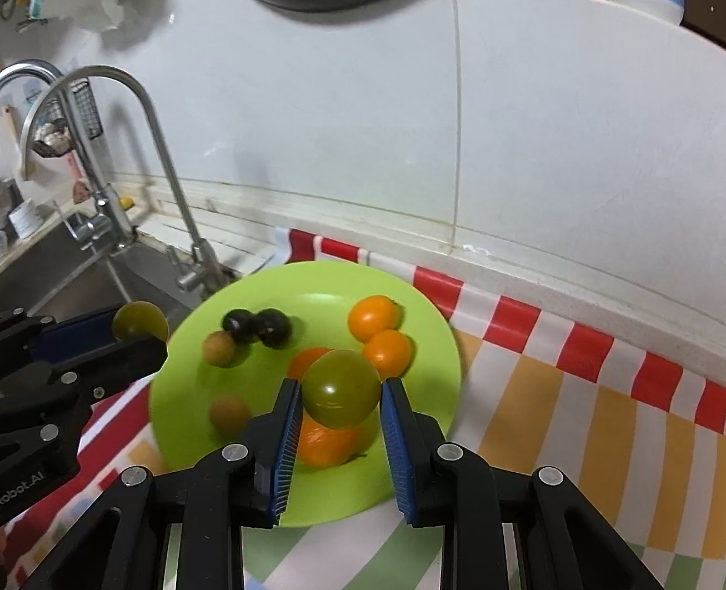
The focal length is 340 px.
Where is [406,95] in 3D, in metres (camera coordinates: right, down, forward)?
(0.032, -0.138, 0.208)

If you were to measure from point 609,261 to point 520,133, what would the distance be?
0.361 ft

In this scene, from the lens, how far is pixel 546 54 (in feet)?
0.463

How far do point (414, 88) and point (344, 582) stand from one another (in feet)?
0.989

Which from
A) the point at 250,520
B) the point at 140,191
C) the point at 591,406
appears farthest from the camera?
the point at 140,191

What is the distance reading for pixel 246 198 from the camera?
0.365m

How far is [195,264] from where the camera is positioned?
1.016ft

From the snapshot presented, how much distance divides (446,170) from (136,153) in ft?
1.683

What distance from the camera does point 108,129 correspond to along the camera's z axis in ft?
1.490

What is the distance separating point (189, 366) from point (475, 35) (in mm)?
301

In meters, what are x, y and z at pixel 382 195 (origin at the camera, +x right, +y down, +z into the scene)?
(0.017, -0.082, 0.276)

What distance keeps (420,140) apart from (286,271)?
0.158 m

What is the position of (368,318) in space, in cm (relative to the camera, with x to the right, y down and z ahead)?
(0.4, 1.6, 23.4)

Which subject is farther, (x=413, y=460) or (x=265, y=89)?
(x=265, y=89)

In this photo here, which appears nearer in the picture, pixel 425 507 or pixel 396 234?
pixel 425 507

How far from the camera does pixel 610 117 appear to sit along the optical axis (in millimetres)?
143

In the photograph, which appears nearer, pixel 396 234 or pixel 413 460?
pixel 413 460

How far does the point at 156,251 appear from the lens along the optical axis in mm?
418

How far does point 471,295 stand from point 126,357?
232mm

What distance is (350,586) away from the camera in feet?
0.428

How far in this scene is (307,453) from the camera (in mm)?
166

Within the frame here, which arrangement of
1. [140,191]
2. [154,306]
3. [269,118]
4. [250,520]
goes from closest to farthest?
[250,520]
[154,306]
[269,118]
[140,191]

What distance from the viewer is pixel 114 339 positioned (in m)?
0.133
